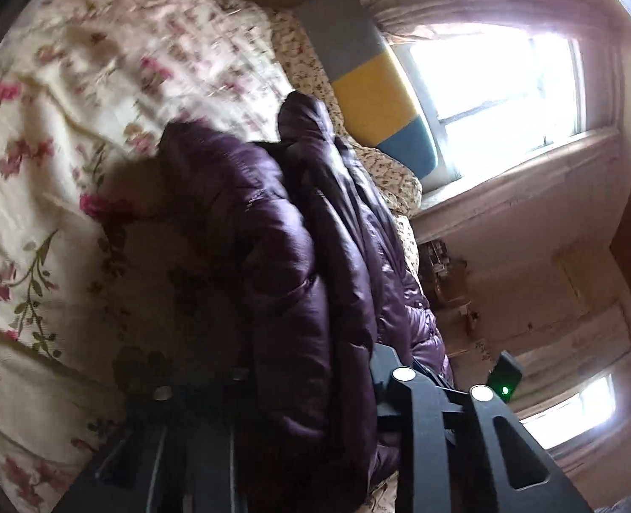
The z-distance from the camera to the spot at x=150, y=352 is 0.083 meters.
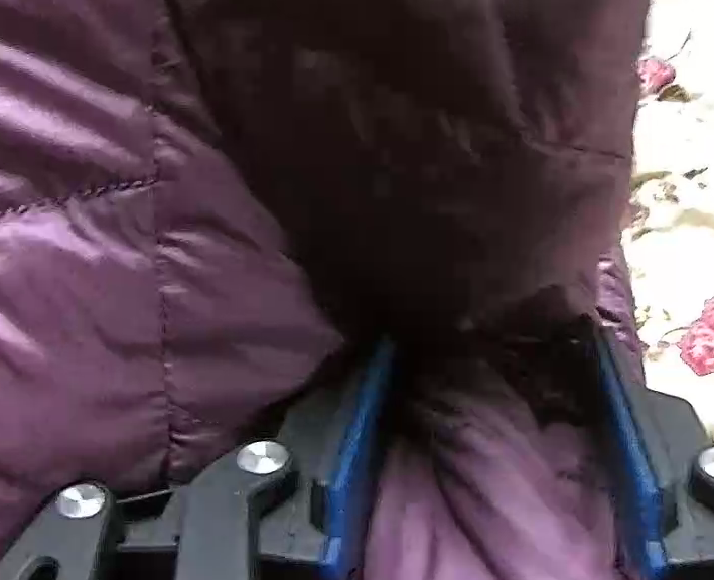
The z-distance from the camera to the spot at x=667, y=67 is 0.220 meters.
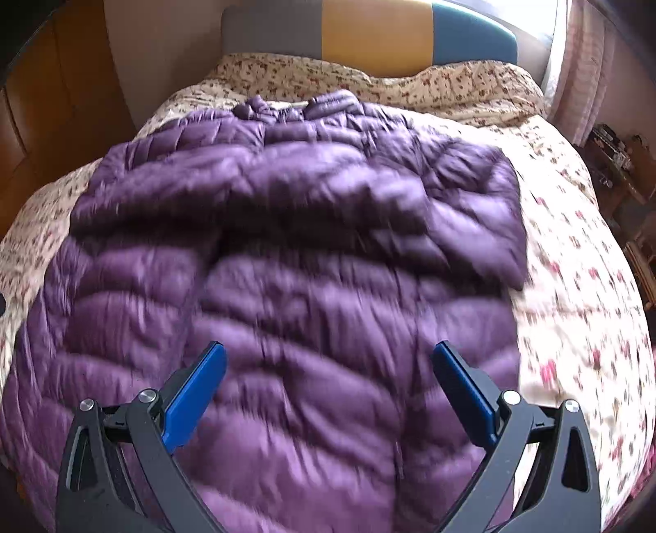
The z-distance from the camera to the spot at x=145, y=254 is 0.156 meters.
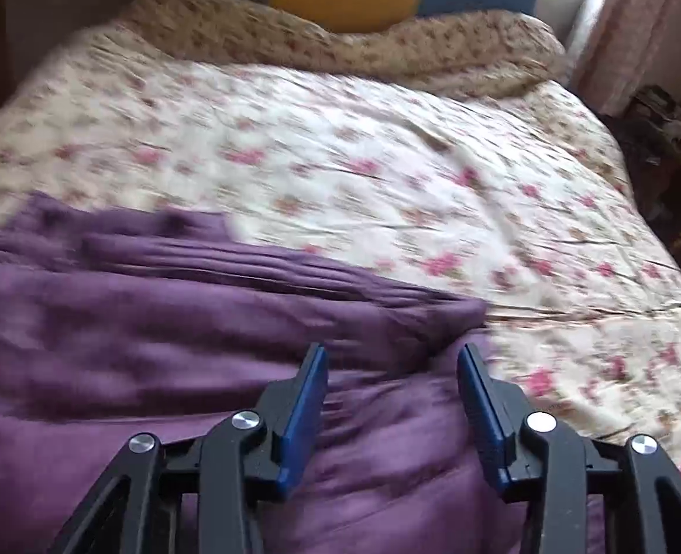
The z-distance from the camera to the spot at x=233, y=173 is 0.286 meters.
